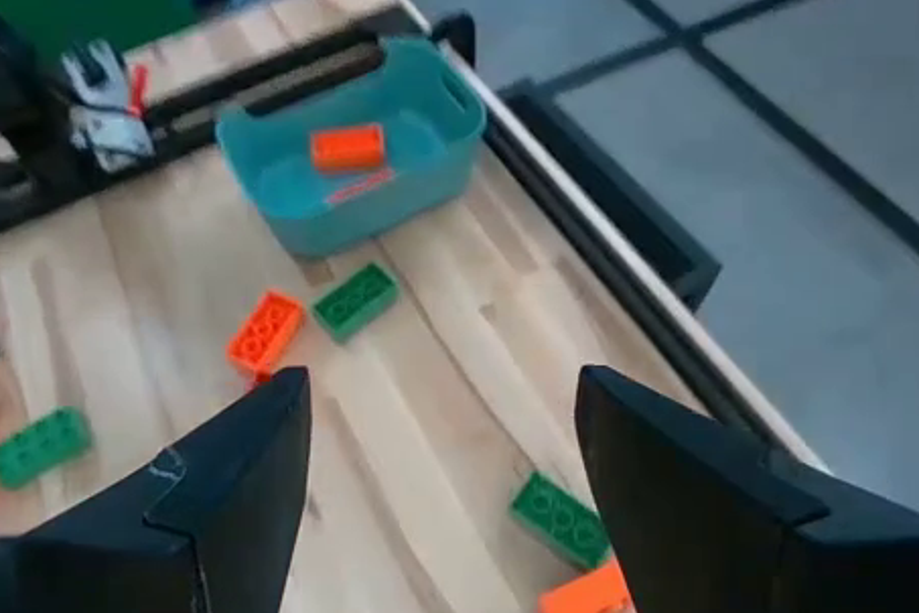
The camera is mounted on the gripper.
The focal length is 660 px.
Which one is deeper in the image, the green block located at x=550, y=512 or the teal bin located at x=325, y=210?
teal bin
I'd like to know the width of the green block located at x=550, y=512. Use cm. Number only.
3.3
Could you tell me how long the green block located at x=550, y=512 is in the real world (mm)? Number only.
63
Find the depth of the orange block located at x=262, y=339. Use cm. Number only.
50.8
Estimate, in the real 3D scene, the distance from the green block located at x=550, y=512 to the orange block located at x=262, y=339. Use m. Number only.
0.242
